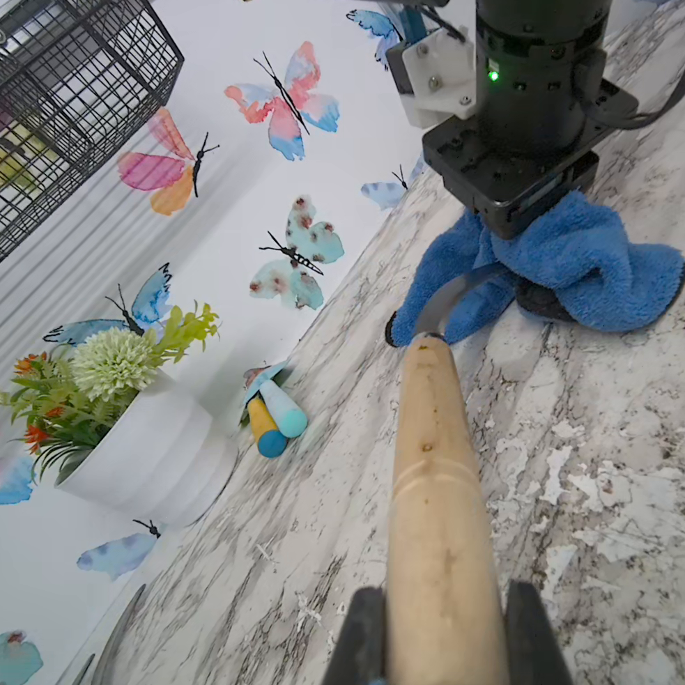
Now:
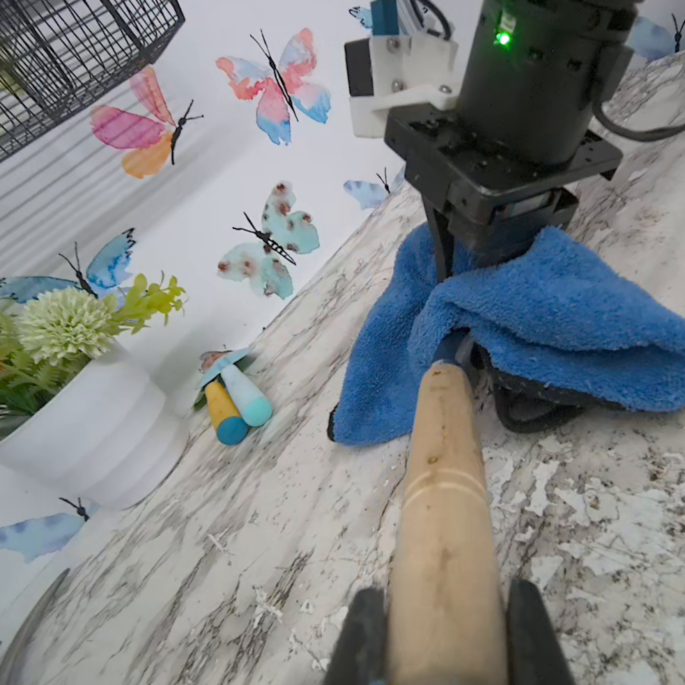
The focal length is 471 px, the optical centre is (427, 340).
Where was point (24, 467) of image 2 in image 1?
[95, 496]
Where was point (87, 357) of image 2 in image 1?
[135, 389]
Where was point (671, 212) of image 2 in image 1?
[681, 168]
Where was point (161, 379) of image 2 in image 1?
[207, 401]
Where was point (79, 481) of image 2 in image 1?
[143, 504]
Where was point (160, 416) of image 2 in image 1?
[208, 436]
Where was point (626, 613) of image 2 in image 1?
[641, 600]
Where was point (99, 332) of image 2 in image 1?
[142, 365]
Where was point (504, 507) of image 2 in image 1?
[519, 498]
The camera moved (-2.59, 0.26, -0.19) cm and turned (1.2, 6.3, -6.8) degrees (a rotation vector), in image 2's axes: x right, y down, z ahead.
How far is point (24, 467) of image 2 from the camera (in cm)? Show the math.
Same point in image 1: (95, 496)
Lens distortion: small, but non-square pixels can throw off triangulation
Depth ~ 36.1 cm
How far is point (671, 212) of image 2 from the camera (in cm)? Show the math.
Same point in image 1: (681, 168)
Lens distortion: small, but non-square pixels can throw off triangulation
Depth ~ 30.2 cm
